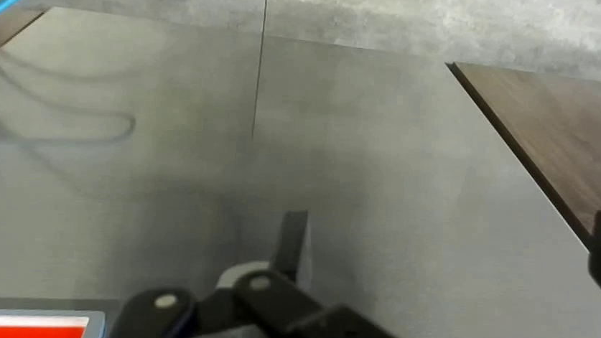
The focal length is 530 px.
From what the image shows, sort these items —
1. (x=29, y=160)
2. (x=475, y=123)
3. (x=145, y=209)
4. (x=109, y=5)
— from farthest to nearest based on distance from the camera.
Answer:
(x=109, y=5) > (x=475, y=123) > (x=29, y=160) > (x=145, y=209)

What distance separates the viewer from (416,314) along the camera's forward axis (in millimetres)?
345

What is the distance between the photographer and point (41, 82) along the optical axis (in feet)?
1.850

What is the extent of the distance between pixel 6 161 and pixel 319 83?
0.358 m

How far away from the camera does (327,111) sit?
60.0 cm

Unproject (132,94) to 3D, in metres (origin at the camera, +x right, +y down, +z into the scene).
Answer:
(-0.172, -0.078, 0.567)

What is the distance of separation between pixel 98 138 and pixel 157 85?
13.1cm

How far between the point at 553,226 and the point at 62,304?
38.9 cm

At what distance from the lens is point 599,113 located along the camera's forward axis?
2.388ft

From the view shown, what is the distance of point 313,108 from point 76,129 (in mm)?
243

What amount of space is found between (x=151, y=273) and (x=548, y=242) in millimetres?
319

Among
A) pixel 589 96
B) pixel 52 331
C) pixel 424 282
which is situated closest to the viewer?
pixel 52 331

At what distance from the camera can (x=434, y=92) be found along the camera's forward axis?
0.704m

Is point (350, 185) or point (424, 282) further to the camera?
point (350, 185)

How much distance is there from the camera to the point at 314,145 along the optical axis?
20.77 inches

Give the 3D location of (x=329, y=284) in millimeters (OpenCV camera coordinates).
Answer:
(20, 79, 359)

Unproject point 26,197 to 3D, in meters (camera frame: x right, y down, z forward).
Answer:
(-0.195, 0.020, 0.401)

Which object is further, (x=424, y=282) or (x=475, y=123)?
(x=475, y=123)

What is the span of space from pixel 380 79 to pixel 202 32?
0.265 m

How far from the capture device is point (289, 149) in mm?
512

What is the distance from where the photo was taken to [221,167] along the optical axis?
468 mm

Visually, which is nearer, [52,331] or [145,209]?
[52,331]

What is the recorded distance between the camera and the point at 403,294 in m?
0.360
